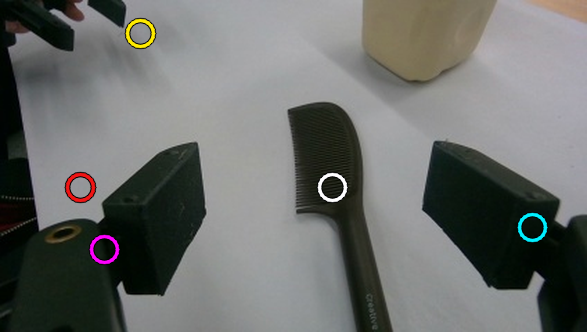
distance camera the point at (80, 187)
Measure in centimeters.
Roughly 25.2cm.
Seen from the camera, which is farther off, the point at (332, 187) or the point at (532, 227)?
The more distant is the point at (332, 187).
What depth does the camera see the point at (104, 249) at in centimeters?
6.3cm or so.
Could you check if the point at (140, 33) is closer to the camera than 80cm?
yep
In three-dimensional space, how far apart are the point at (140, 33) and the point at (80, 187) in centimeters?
Just about 22.9cm.
